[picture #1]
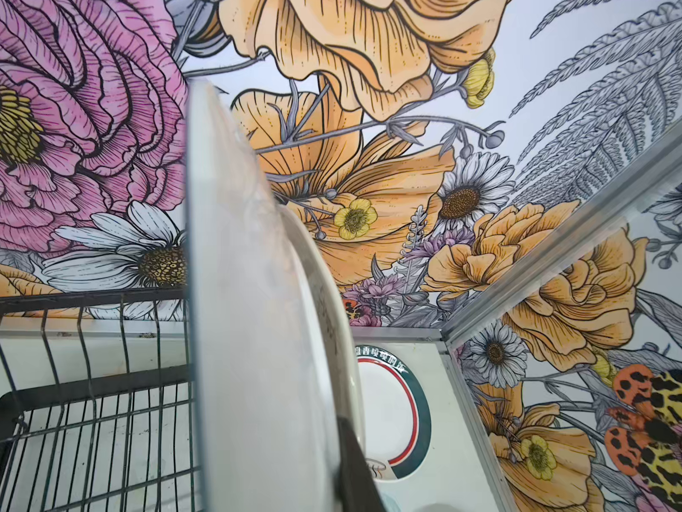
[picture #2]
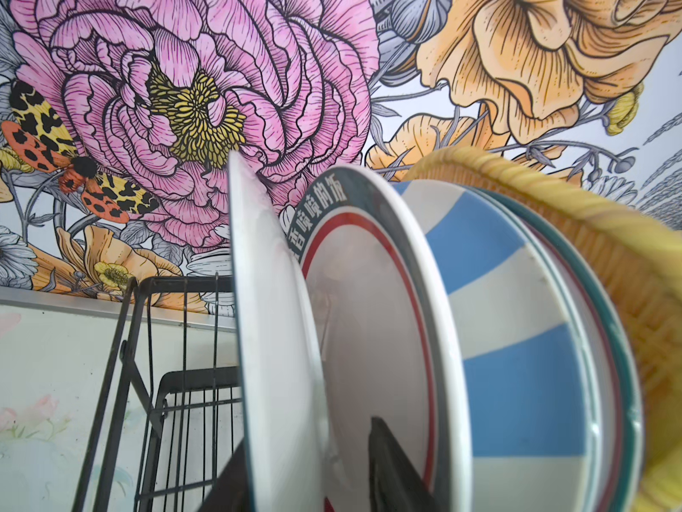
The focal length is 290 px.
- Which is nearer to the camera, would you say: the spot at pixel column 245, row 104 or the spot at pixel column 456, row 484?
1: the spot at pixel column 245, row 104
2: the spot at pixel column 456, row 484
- 2
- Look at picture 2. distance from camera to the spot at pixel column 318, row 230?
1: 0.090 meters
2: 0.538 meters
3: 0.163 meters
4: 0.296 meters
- 3
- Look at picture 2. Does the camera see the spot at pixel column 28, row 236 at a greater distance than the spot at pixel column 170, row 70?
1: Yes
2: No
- 1
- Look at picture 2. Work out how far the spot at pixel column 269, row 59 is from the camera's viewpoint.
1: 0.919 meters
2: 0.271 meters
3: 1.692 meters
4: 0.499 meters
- 2
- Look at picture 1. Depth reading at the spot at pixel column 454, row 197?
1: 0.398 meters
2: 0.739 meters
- 1
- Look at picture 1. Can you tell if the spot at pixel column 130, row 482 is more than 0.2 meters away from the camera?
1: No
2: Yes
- 2
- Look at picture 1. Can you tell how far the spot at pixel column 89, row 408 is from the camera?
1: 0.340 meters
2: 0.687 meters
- 1
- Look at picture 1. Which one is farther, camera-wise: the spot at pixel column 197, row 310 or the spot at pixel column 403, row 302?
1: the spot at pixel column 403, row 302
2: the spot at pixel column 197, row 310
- 1
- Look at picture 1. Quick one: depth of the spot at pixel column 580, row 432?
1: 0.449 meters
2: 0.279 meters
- 1
